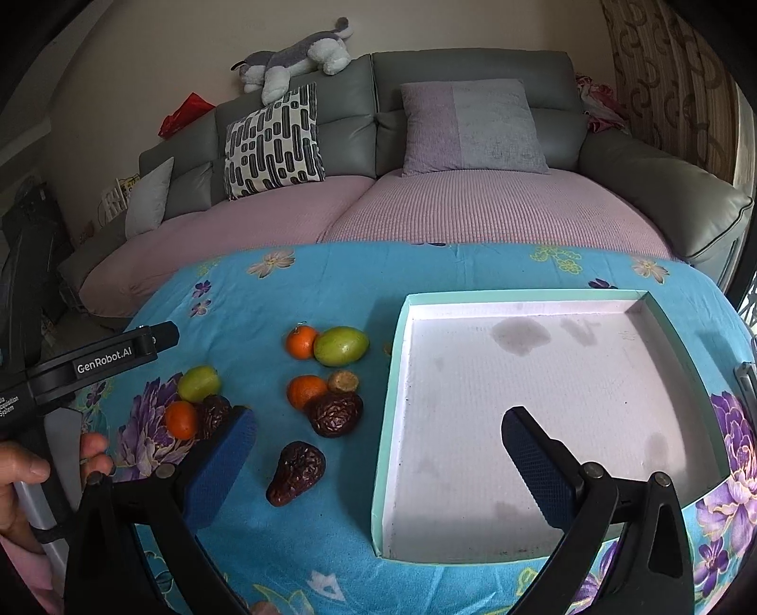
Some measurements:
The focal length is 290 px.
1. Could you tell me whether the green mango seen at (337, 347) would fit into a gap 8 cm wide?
Yes
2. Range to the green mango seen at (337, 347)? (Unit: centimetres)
25.6 cm
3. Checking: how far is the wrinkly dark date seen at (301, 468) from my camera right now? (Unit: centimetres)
17.4 cm
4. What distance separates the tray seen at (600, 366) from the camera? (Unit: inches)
8.1 in
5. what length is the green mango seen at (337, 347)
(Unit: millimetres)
51 mm
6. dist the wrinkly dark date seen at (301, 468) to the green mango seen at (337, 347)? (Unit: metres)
0.114 m
